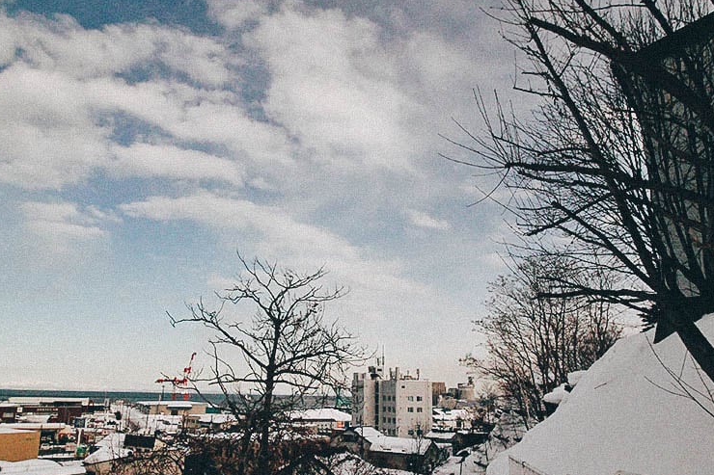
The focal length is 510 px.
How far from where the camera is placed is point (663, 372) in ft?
31.1

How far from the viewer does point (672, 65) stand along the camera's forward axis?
8489 mm

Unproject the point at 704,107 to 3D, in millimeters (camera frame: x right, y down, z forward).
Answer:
(3377, -1239, 5368)

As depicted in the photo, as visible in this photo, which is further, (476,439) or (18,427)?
(18,427)

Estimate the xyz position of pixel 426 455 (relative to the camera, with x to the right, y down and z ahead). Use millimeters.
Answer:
(7058, 22433, 50449)

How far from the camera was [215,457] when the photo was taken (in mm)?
13880

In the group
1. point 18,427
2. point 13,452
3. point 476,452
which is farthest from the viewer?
point 18,427

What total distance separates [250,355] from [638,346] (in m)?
10.5

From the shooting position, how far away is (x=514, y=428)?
34.4m

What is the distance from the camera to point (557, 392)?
2010 centimetres

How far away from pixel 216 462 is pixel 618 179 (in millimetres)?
12677

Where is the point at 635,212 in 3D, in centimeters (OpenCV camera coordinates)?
(364, -29, 702)

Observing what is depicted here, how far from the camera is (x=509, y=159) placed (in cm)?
656

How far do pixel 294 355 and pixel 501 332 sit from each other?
20408 mm

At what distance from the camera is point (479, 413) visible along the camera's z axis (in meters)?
47.9

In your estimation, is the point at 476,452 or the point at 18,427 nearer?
the point at 476,452

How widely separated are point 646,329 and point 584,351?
63.7 feet

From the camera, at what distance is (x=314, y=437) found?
57.7 ft

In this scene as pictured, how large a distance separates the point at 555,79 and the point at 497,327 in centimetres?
2720

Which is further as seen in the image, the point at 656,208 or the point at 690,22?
the point at 690,22

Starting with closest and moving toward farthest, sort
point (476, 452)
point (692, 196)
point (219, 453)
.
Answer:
point (692, 196)
point (219, 453)
point (476, 452)

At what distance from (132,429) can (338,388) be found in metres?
57.2

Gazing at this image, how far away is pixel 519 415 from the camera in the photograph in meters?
35.8
